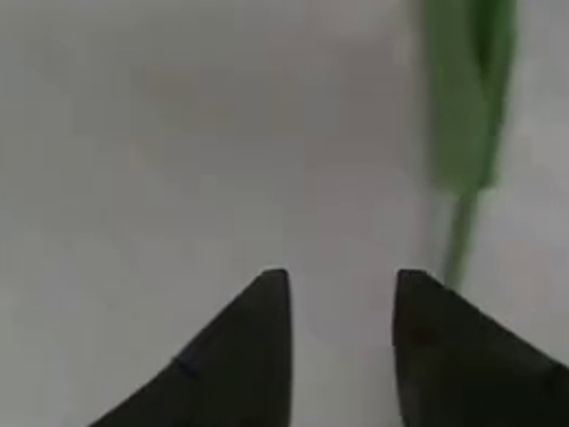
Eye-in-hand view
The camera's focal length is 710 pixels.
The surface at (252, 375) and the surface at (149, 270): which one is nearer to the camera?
The surface at (252, 375)
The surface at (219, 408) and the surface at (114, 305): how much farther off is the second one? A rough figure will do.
3in
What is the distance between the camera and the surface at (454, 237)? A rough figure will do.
6in
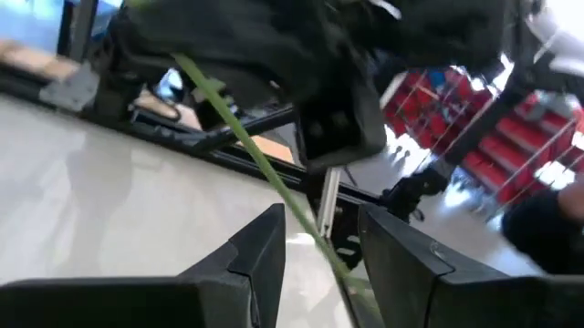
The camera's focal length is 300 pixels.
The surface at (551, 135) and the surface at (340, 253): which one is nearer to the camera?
The surface at (340, 253)
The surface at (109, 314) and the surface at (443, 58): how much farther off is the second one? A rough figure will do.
6in
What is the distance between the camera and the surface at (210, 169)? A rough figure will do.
20in
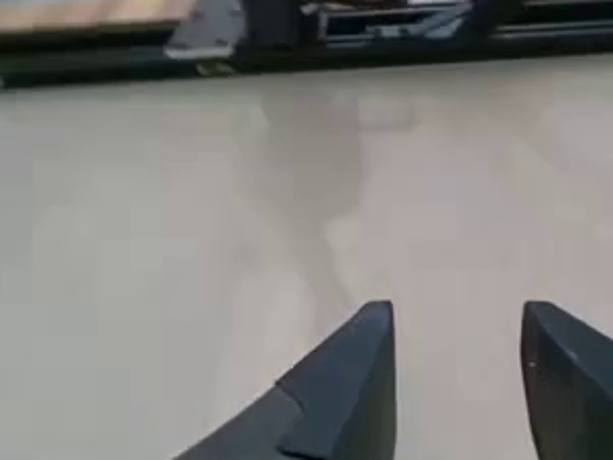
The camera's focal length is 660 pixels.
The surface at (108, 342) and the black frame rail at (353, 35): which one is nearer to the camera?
The surface at (108, 342)
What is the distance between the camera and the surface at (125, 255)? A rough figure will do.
15in
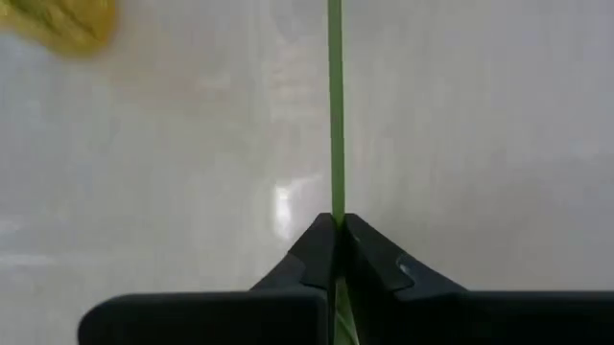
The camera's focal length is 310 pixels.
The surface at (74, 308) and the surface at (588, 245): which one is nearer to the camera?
The surface at (588, 245)
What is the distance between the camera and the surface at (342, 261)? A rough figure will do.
4in
